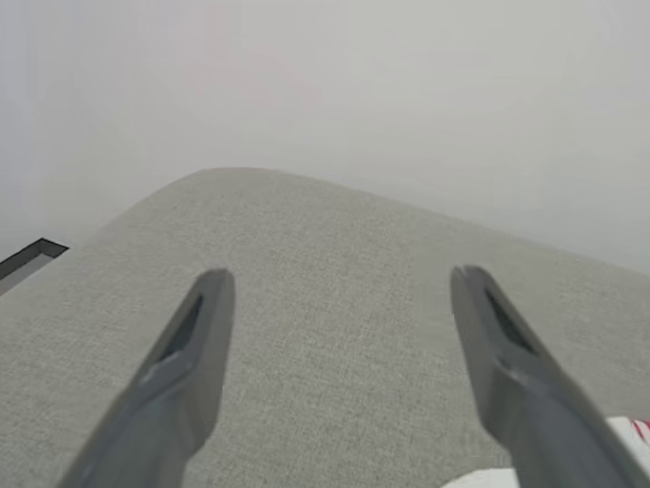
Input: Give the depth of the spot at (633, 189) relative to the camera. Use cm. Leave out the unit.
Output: 53.7
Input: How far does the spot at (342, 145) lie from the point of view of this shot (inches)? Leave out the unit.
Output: 24.1
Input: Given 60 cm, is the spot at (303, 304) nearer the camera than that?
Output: yes
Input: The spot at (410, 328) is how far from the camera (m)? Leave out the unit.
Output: 0.320
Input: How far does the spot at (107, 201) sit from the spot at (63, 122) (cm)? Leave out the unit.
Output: 12.2
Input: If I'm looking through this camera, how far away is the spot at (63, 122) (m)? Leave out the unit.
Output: 0.740
